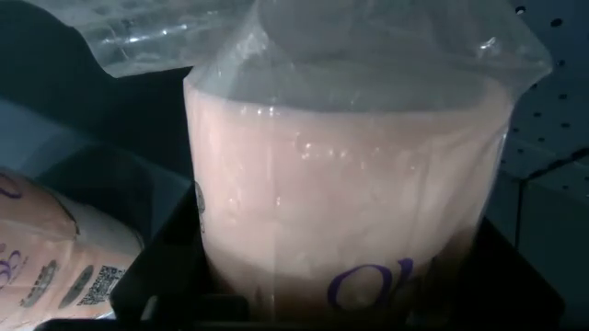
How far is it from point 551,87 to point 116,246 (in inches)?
13.88

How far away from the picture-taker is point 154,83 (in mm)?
360

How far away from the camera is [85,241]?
0.18 metres

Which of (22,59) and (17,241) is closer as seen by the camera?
(17,241)

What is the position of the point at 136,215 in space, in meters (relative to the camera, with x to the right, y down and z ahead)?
(-0.150, 0.050, 0.292)

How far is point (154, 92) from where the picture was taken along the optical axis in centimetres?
35.5

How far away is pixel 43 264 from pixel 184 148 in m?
0.19

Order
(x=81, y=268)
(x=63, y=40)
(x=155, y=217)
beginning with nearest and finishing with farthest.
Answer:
1. (x=81, y=268)
2. (x=155, y=217)
3. (x=63, y=40)

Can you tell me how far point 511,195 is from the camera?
32.8 cm

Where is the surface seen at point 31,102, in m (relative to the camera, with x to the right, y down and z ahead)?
(-0.293, -0.069, 0.341)

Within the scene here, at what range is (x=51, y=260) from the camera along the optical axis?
0.15 m

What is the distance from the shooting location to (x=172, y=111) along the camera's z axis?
344mm

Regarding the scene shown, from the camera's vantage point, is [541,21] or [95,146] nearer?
[541,21]

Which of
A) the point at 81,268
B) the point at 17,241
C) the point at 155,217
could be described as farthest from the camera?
the point at 155,217

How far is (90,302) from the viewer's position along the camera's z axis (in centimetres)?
19.7

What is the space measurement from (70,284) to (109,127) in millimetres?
211

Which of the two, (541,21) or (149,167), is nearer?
(541,21)

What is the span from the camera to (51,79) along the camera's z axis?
0.35 meters

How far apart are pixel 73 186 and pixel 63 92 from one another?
12.3 cm

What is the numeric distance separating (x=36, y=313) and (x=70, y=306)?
27 millimetres

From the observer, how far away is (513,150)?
0.31 metres

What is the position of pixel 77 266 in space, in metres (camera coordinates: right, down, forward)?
(-0.121, 0.058, 0.171)

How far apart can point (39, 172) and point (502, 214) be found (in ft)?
1.58
